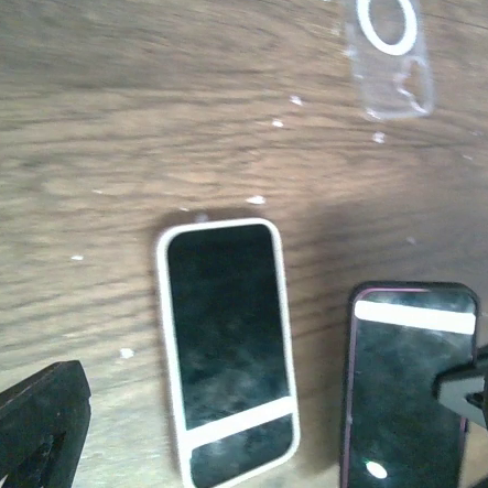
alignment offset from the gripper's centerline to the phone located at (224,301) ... 3.5 cm left; 7.2 cm down.
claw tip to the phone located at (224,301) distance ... 15.8 cm.
